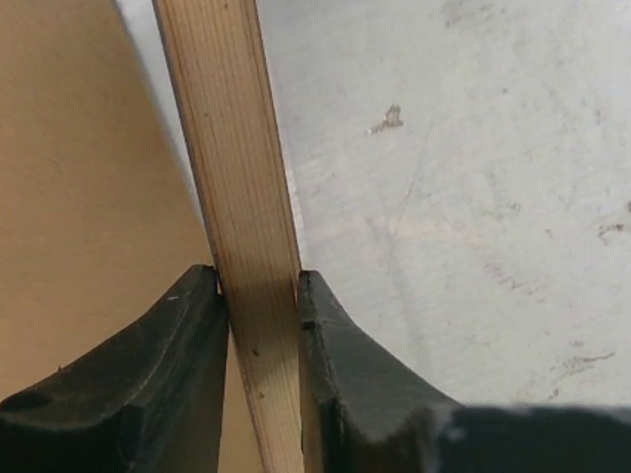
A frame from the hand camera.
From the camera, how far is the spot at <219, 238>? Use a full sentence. The estimated depth of the spot at <219, 238> from the camera is 13.0 cm.
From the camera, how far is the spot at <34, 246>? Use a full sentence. The estimated depth of the spot at <34, 246> from the camera is 18.9 cm.
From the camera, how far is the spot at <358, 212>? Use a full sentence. The estimated depth of the spot at <358, 212> from the camera is 20.5 cm.
